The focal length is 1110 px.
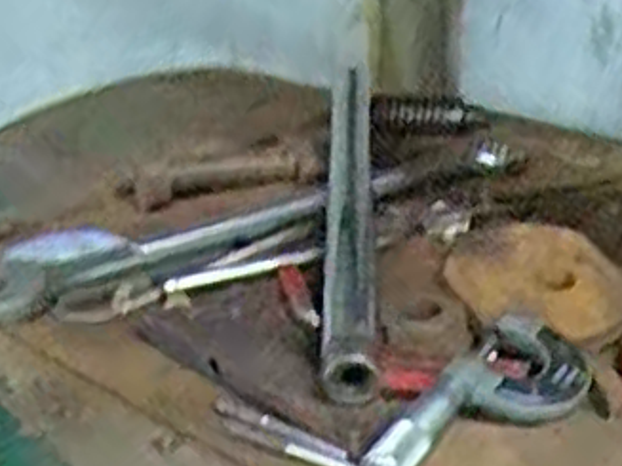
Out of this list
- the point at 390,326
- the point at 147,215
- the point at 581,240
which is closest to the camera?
the point at 390,326

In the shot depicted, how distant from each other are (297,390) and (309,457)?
0.131 feet

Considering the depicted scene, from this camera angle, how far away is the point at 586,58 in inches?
74.29

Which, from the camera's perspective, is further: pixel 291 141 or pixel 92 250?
pixel 291 141

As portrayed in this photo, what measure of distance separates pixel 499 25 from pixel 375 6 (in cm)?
34.8

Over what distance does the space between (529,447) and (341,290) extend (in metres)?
0.123

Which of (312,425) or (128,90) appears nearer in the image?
(312,425)

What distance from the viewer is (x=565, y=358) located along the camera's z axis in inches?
18.88

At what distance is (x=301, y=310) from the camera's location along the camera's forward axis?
1.816ft

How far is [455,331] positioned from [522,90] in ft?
4.878

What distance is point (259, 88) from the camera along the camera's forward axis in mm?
1077

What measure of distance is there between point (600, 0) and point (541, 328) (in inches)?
58.47

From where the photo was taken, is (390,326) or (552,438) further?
(390,326)

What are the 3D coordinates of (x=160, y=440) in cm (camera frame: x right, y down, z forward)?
(-6.3, 8.7, 46.6)

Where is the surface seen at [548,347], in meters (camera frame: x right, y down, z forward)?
(0.104, 0.050, 0.484)

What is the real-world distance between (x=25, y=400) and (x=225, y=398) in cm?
9.1

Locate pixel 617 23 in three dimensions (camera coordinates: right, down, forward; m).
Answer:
(0.515, -0.352, 1.858)

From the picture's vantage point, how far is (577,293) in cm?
51.8

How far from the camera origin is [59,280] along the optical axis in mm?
581

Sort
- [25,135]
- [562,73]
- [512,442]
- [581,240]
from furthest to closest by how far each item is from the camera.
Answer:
1. [562,73]
2. [25,135]
3. [581,240]
4. [512,442]

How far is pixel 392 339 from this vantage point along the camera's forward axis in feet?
1.615

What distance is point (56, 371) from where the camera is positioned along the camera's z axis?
50.1cm

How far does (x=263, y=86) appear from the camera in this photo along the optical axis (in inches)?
42.40
